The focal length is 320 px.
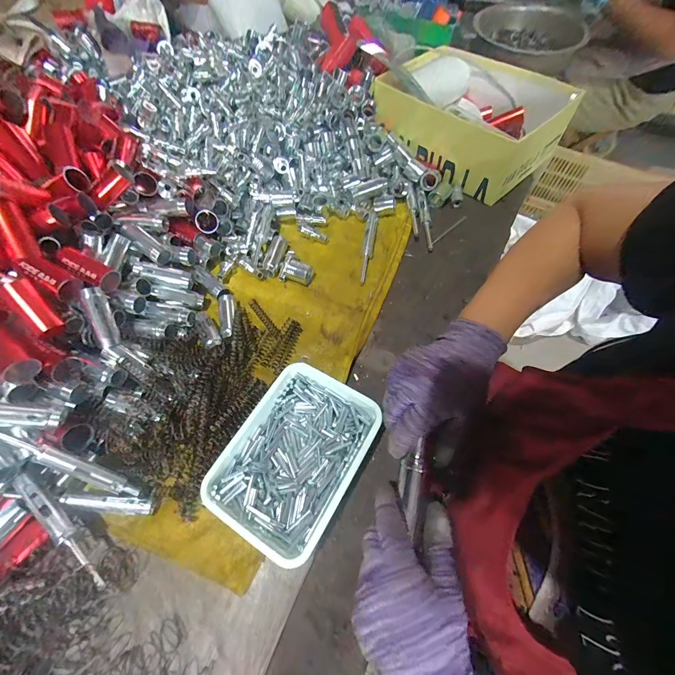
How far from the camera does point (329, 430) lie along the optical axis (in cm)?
36.7

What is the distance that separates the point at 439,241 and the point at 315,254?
8.03 inches

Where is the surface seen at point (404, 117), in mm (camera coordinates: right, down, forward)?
(117, -381, 551)

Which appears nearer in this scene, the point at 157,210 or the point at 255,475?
the point at 255,475

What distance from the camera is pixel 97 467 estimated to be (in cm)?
33.1

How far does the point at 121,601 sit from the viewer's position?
0.308m

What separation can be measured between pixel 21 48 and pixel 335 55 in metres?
0.620

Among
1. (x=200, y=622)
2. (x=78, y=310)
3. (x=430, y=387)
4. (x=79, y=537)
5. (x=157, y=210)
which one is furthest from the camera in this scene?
(x=157, y=210)

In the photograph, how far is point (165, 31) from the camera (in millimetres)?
681

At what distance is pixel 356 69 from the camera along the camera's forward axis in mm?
588

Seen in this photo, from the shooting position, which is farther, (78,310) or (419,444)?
(78,310)

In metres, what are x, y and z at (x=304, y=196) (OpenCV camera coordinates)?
(-0.056, -0.241, 0.543)

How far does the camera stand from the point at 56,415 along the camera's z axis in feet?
1.074

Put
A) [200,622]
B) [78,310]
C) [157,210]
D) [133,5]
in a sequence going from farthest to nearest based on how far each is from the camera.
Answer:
[133,5]
[157,210]
[78,310]
[200,622]

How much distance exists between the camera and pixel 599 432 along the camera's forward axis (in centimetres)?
19.8

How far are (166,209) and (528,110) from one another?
62.6cm

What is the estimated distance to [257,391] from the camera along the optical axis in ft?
1.278

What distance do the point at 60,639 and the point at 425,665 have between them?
0.318 m

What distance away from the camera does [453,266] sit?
0.493 meters

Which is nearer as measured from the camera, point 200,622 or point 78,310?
point 200,622

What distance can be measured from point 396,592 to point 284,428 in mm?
192

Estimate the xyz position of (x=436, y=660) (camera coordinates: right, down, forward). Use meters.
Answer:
(0.066, 0.216, 0.212)

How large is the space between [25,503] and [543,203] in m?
1.332
